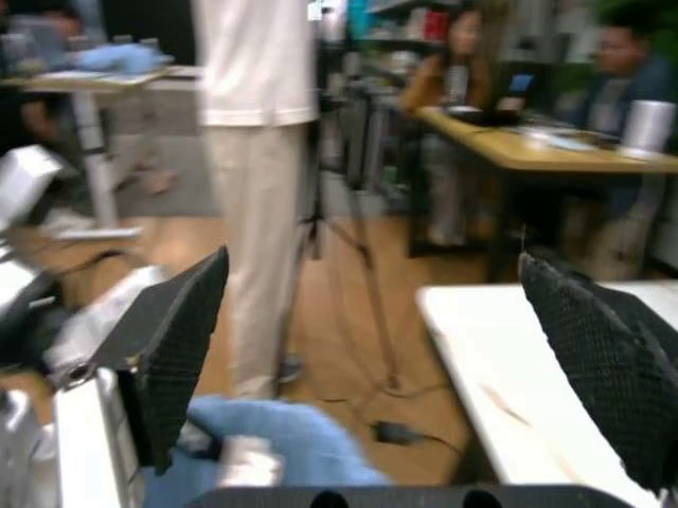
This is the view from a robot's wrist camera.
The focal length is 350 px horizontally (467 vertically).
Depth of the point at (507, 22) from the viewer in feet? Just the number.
10.5
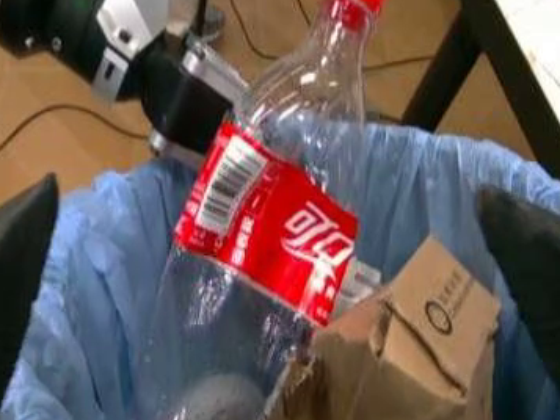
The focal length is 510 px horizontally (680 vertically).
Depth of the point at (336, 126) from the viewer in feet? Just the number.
0.8
